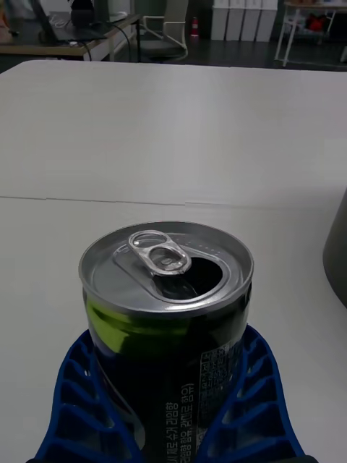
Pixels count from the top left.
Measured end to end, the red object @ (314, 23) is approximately 25 cm.
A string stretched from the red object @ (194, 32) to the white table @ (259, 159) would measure 474 cm.
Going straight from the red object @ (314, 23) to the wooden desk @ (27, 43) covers 404 cm.
